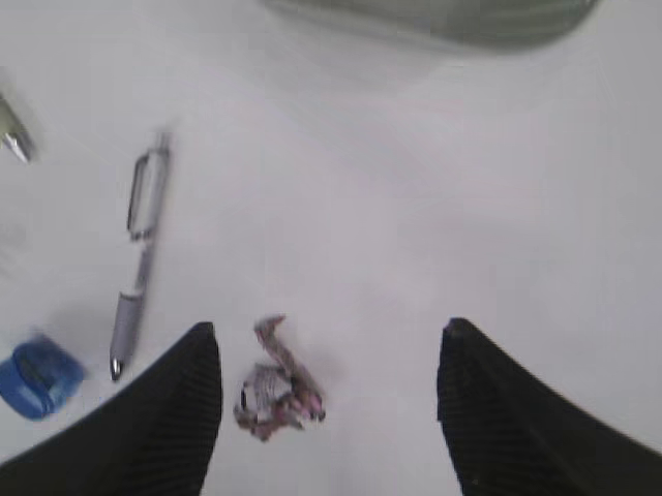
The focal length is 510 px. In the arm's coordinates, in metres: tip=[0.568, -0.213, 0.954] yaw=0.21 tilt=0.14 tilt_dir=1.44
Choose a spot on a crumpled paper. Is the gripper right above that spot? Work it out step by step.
Crumpled paper: at (274, 388)
Going straight down, the gripper lands at: (309, 186)
Gap right in the image ≈ -0.022 m
Gap up in the image ≈ -0.111 m
Image right, in the arm's axes = (cos(yaw), sin(yaw)) = (cos(0.21), sin(0.21)) = (0.978, 0.208)
Image up, in the arm's axes = (-sin(yaw), cos(yaw)) = (-0.208, 0.978)
Move = gap right · image right + gap up · image up = -0.022 · (0.978, 0.208) + (-0.111) · (-0.208, 0.978) = (0.002, -0.113) m
New position = tip + move = (0.568, -0.213) + (0.002, -0.113) = (0.570, -0.326) m
Distance to move = √(0.002² + (-0.113)²) = 0.113 m
Lined up (within 0.02 m)? 0.113 ≥ 0.02, so no
